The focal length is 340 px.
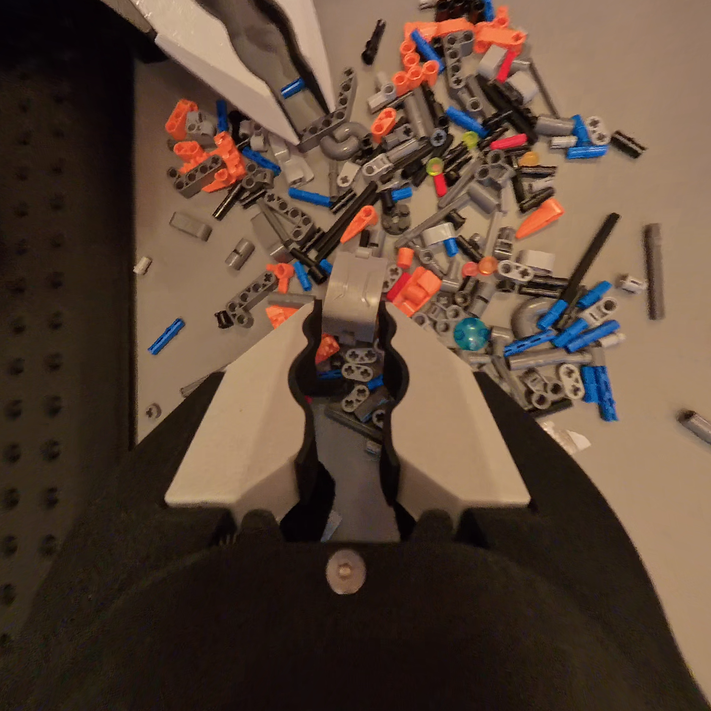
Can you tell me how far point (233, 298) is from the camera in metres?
0.173

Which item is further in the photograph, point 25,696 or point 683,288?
point 683,288

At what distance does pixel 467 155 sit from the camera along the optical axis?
0.164m

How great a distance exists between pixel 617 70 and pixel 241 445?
238 mm

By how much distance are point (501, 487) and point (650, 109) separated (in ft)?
0.669

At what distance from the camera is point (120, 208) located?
185 mm

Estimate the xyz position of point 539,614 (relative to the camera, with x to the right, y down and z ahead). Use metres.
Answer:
(0.024, 0.034, 0.048)

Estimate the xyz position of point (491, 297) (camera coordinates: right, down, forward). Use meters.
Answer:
(0.065, -0.029, 0.163)

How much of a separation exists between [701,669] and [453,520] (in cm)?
16.8

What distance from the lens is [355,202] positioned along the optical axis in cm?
17.0

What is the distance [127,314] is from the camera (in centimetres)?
18.3

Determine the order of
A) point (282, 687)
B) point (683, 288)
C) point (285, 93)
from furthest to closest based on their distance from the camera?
1. point (285, 93)
2. point (683, 288)
3. point (282, 687)

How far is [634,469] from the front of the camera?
0.151m

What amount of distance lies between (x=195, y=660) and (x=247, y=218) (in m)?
0.185

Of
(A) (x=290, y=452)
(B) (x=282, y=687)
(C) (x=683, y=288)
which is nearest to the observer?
(B) (x=282, y=687)

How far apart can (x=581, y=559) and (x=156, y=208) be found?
0.773 ft

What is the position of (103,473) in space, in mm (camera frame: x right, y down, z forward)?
(-125, 57, 170)

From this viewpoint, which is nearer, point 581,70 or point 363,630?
point 363,630

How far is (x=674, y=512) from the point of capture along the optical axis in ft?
0.486

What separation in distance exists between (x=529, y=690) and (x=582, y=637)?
0.010 meters

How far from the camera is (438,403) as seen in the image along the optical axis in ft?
0.279

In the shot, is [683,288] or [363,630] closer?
[363,630]

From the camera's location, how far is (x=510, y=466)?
71 millimetres
